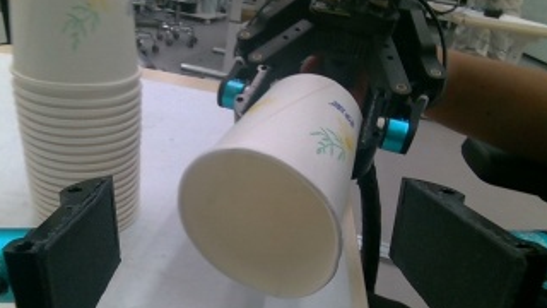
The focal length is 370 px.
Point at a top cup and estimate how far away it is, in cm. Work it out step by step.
Pixel: (72, 24)
Edge pixels: (12, 36), (134, 36)
Size in the image = 134 - 12 = 122 px
Real size: about 6.0 cm
Depth = focal length * real size / size in the image = 370 * 6.0 / 122 = 18.2 cm
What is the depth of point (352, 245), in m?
0.276
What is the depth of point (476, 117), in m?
0.315
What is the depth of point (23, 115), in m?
0.205
